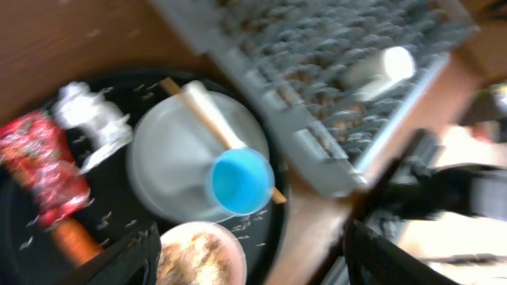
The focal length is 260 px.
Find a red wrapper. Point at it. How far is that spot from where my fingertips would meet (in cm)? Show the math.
Where the fingertips would meet: pixel (251, 233), depth ≈ 9.5 cm
Red wrapper: pixel (36, 157), depth ≈ 29.4 cm
Ahead = object depth − fingertip depth = 29.4 − 9.5 = 19.9 cm
Right of the fingertips ≈ -25.1 cm
Down from the fingertips ≈ -1.7 cm
Distance = √(ahead² + right² + down²) = √(19.9² + (-25.1)² + (-1.7)²) = 32.1 cm
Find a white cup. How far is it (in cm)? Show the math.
Pixel: (388, 67)
Opposite edges: (370, 57), (390, 89)
Apparent size = √((390 − 370)² + (89 − 57)²) = 38 px
Real size ≈ 6.4 cm
Depth = focal length × real size / apparent size = 260 × 6.4 / 38 = 43.8 cm
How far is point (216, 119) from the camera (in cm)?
37.1
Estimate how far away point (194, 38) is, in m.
0.40
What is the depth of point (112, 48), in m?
0.37
